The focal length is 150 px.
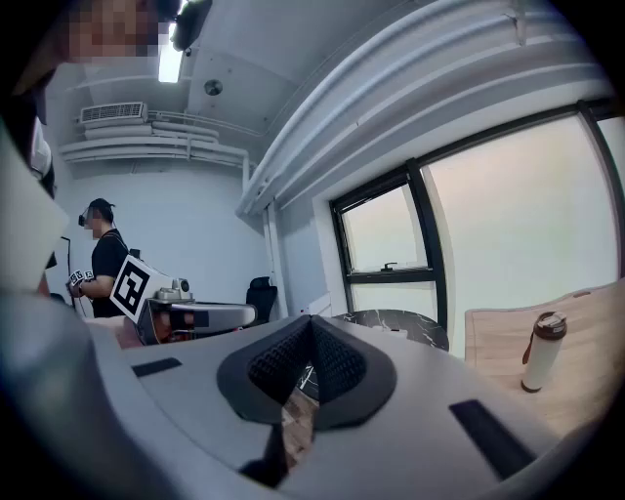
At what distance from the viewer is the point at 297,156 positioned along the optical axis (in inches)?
43.26

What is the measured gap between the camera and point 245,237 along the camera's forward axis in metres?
2.059

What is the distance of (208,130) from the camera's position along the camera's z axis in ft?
4.446

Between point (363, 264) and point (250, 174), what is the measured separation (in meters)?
1.978

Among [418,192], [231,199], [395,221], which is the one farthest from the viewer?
[231,199]

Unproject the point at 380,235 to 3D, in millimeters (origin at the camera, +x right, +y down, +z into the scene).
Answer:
(634, -100, 1314)

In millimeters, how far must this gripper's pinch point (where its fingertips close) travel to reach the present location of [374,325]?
849

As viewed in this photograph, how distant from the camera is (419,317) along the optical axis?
2.264 ft

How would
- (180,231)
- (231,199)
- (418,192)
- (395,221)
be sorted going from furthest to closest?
(231,199)
(180,231)
(395,221)
(418,192)

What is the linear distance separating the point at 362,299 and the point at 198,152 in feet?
8.769

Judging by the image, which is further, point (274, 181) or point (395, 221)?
point (274, 181)

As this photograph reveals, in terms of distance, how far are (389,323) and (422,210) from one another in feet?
2.690

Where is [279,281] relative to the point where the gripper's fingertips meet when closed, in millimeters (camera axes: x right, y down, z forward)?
(-412, 392, 1701)

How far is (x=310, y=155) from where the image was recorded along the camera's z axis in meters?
1.072

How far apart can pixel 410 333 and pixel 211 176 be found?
281.0 cm

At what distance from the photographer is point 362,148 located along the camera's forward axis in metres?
0.988

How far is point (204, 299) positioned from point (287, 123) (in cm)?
206.6

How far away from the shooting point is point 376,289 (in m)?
1.349

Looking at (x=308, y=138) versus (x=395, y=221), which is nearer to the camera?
(x=308, y=138)

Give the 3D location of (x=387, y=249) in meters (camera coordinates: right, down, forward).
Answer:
(0.684, 0.028, 1.276)

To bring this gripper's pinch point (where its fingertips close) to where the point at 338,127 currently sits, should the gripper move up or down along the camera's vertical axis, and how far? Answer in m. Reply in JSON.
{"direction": "up", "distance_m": 0.852}

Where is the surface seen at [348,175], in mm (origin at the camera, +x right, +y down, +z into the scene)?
(289, -587, 1129)

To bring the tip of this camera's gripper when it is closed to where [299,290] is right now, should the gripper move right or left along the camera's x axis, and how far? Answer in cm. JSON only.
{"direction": "left", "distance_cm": 16.5}

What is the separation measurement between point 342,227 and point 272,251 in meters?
0.903

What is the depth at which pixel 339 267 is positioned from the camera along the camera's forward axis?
1.562 m

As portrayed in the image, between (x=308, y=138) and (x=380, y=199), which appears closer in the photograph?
(x=308, y=138)

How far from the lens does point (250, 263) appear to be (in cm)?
202.9
